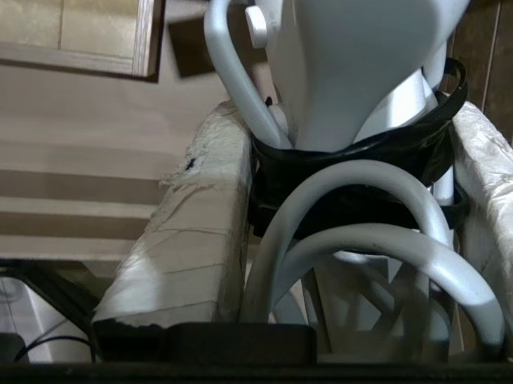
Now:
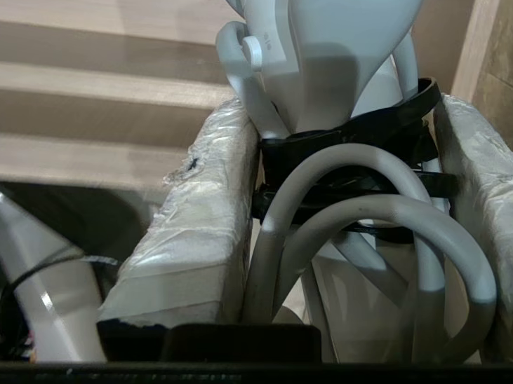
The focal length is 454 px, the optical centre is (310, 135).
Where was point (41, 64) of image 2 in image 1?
[95, 199]
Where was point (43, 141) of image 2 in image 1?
[113, 241]
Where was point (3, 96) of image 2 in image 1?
[79, 218]
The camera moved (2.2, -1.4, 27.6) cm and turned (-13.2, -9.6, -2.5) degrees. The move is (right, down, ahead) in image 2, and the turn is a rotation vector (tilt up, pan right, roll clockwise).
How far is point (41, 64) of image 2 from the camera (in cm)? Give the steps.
In image 1: (95, 199)
Lens distortion: small
Corrected for the turn = (95, 199) rotated by (13.2, 9.6, 2.5) degrees = (183, 86)
Shift in x = 183 - 41 = 142 px
Pixels from centre = 183 - 310 = -127 px
Depth = (focal length · move right - pixels from centre · move ahead) / shift = (454 · 2.2 - (-127) · 27.6) / 142 = (998.8 - (-3505.2)) / 142 = 4504 / 142 = 31.7 cm
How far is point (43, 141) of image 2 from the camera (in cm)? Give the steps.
In image 1: (113, 241)
Lens distortion: small
Corrected for the turn = (113, 241) rotated by (13.2, 9.6, 2.5) degrees = (200, 125)
Shift in x = 200 - 43 = 157 px
Pixels from centre = 200 - 310 = -110 px
Depth = (focal length · move right - pixels from centre · move ahead) / shift = (454 · 2.2 - (-110) · 27.6) / 157 = (998.8 - (-3036)) / 157 = 4034.8 / 157 = 25.7 cm
